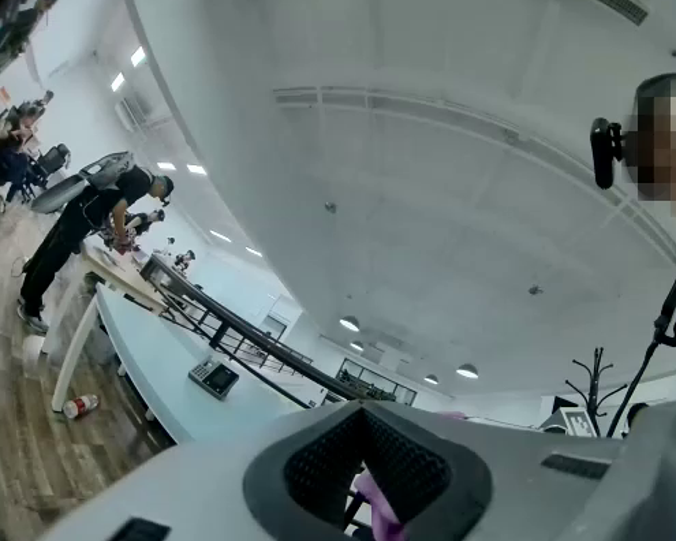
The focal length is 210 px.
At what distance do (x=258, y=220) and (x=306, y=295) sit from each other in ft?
8.814

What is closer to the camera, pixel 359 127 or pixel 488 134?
pixel 488 134

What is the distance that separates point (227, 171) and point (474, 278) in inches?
149.90

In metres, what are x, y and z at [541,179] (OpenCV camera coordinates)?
(2.065, -1.028, 1.486)

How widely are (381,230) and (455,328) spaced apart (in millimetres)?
2633

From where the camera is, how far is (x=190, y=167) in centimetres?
375.2

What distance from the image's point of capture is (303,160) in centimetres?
324.2

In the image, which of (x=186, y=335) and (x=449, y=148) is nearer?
(x=186, y=335)

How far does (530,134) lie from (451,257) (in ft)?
6.495

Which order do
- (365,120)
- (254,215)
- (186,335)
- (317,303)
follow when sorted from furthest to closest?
(317,303), (254,215), (365,120), (186,335)

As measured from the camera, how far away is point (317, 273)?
5.064 meters

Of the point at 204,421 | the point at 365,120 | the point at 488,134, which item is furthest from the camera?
the point at 365,120

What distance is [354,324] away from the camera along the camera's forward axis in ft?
15.103

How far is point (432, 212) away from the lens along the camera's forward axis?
2.624 m

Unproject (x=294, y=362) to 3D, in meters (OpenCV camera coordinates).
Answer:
(-0.289, 0.582, 1.238)

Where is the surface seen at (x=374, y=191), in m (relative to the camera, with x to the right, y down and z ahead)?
(0.520, -1.162, 2.932)

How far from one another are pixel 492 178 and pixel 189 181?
265.01 inches

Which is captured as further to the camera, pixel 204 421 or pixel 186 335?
pixel 186 335

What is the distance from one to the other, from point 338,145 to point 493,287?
10.389ft

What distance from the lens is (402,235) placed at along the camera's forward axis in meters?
3.201

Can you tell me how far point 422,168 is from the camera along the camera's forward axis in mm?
2290

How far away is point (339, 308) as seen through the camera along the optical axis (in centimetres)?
603.2

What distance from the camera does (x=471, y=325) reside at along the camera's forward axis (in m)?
3.490
